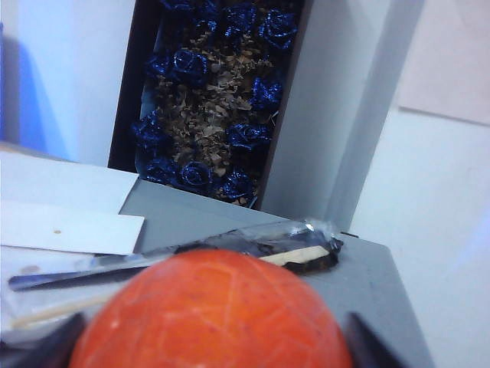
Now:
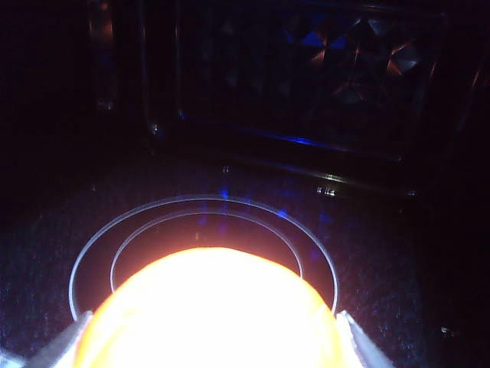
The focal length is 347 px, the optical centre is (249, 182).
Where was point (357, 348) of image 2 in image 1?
on the gripper
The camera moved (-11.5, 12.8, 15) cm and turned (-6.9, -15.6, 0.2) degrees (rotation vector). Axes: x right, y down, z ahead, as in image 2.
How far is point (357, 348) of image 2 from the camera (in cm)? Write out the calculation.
Match in image 1: it moves with the camera, so can't triangulate
Depth by eye ≈ 8.4 cm
